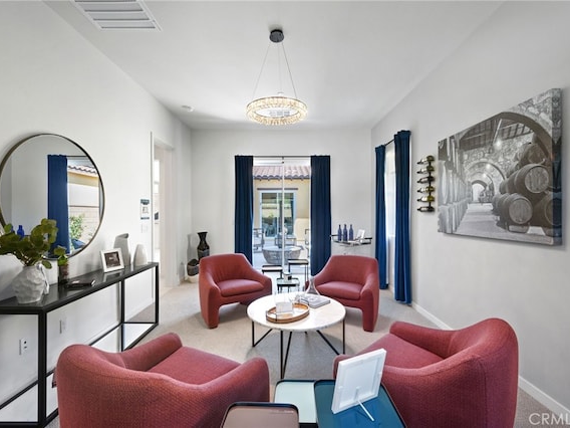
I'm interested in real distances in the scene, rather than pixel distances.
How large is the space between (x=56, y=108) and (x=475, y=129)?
374cm

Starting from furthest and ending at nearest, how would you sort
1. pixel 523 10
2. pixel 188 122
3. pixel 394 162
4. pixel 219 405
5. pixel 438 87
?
pixel 188 122, pixel 394 162, pixel 438 87, pixel 523 10, pixel 219 405

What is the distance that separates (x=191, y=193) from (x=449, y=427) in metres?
5.35

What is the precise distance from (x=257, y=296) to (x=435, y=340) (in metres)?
2.23

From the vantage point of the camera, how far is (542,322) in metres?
1.99

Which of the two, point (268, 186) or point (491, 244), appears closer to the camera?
point (491, 244)

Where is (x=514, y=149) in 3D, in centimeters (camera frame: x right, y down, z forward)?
(176, -50, 217)

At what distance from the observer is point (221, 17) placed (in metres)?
2.44

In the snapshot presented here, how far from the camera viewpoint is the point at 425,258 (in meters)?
3.63

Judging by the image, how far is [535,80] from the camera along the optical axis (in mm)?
2042

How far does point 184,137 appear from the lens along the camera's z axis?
536 centimetres

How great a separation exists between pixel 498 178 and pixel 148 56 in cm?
362

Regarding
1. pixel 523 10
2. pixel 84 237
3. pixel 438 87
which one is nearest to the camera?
pixel 523 10

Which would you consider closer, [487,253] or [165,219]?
[487,253]

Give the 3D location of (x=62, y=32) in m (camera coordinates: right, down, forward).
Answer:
(-1.96, -1.59, 2.46)

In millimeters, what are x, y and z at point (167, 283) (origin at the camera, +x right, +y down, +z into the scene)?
(-2115, 1250, 5027)

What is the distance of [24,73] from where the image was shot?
2104 millimetres

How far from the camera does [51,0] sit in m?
2.24

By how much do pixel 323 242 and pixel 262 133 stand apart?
2560 millimetres

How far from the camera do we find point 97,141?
2.96 m

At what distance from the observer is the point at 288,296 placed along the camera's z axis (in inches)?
114

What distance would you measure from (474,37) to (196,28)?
2.60m

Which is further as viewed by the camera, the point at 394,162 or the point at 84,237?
the point at 394,162
